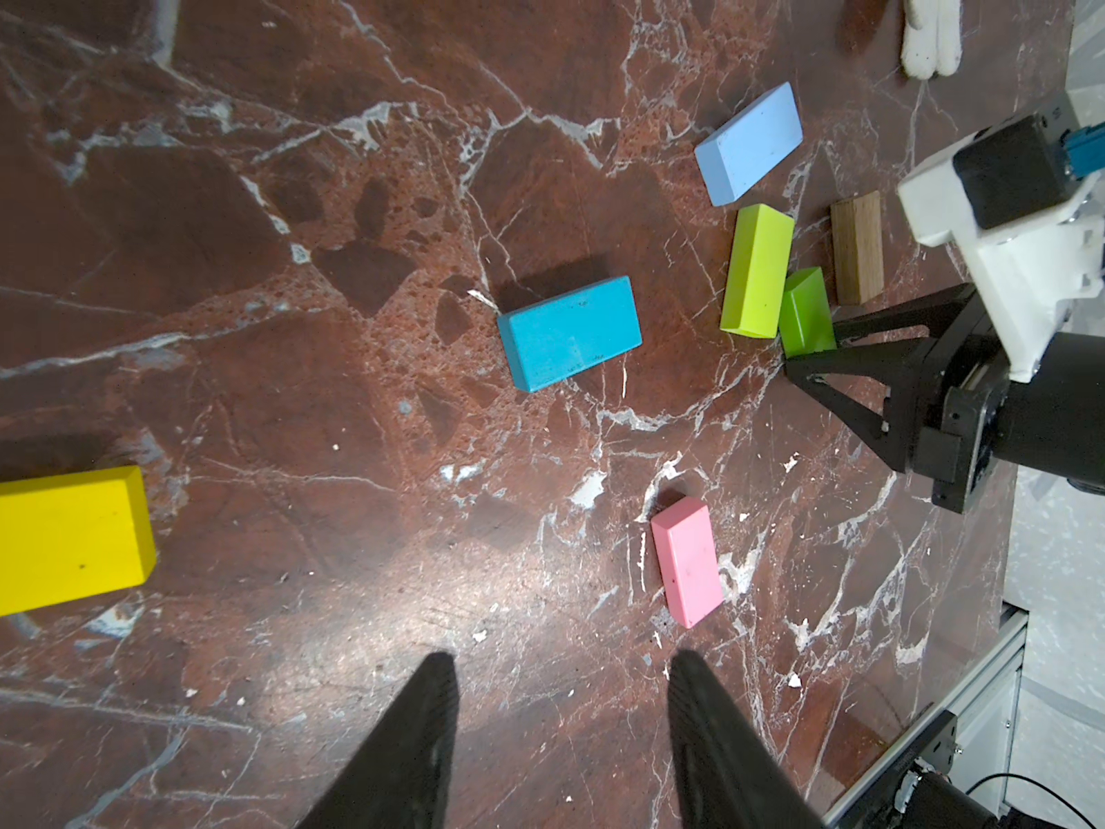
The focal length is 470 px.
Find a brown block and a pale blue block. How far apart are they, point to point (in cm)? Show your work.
Brown block: pixel (858, 237), depth ≈ 28.4 cm
Pale blue block: pixel (753, 142), depth ≈ 22.8 cm
Offset across the image ≈ 9.1 cm
Depth offset = 28.4 − 22.8 = 5.6 cm
Distance = √(offset across the image² + depth offset²) = √(9.1² + 5.6²) = 10.7 cm
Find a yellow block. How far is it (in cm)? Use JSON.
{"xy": [66, 545], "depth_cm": 12.3}
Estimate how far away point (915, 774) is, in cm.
44.8
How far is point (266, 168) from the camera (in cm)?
14.6
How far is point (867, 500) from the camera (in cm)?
36.1
